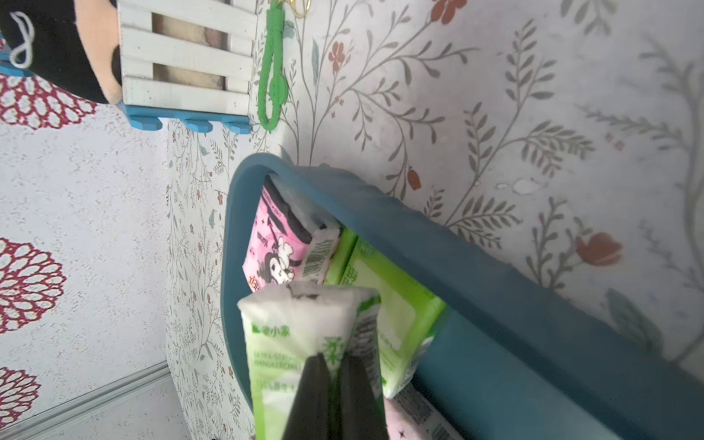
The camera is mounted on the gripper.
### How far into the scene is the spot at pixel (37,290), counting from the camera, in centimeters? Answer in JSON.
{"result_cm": 51.4}

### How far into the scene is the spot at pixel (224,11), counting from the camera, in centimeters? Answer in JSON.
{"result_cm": 22.2}

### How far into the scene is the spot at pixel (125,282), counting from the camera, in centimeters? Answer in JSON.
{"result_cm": 61.8}

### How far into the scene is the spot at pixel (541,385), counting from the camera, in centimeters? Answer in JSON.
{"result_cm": 12.9}

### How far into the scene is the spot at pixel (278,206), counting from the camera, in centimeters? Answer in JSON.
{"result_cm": 15.4}

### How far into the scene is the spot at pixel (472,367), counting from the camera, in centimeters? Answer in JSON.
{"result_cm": 14.9}

